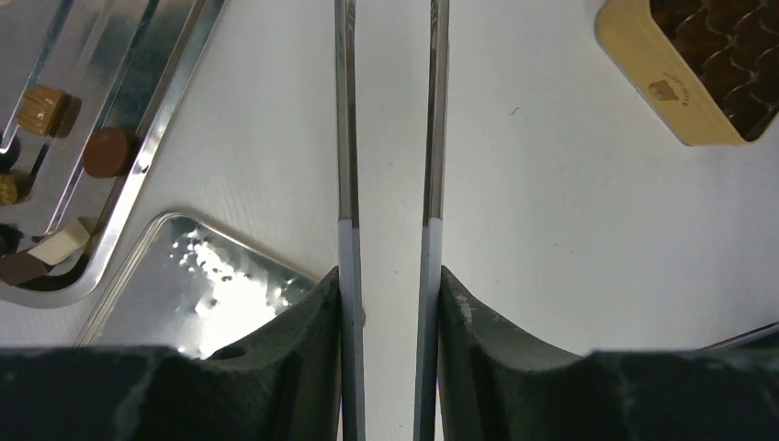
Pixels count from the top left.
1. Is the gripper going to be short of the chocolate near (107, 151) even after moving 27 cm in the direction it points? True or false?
False.
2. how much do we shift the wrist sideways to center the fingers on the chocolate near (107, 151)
Measured sideways from the fingers, the position of the chocolate near (107, 151) is 19 cm left.
